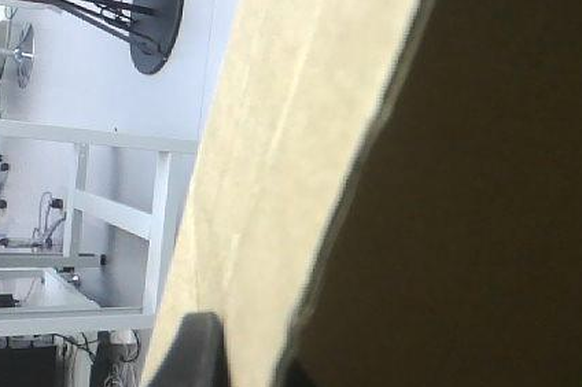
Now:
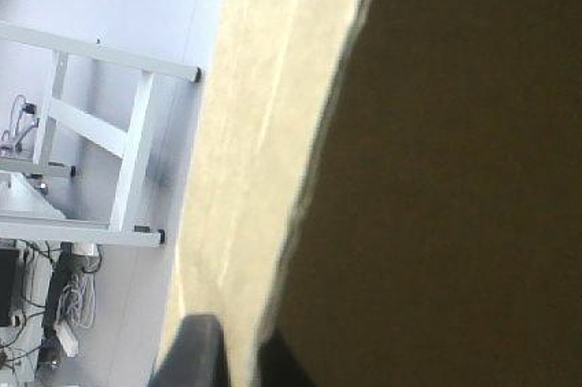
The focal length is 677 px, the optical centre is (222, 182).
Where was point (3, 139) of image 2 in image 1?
[33, 237]
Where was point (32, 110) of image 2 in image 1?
[58, 205]
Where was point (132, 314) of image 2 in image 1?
out of view
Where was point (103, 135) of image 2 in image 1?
[128, 219]
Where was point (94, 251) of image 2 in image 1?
[131, 339]
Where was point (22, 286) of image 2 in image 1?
[63, 382]
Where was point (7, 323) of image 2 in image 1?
out of view
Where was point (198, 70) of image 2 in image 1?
hidden
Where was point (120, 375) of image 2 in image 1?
out of view
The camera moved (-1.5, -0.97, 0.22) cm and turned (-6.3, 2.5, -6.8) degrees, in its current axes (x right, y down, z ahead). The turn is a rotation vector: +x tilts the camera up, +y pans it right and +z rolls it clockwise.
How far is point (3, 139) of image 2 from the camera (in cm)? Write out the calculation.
Same point in image 1: (33, 237)
Lens distortion: small
Without the rotation = (33, 237) rotated by (6.3, -2.5, 6.8) degrees = (0, 138)
Disparity in x = 0 - 3 = -3 px, too small to triangulate
Depth by eye ~ 423.3 cm
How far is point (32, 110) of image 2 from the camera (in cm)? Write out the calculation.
Same point in image 1: (58, 205)
Lens distortion: small
Without the rotation = (58, 205) rotated by (6.3, -2.5, 6.8) degrees = (29, 109)
Disparity in x = 29 - 32 = -3 px, too small to triangulate
Depth by eye ~ 382.3 cm
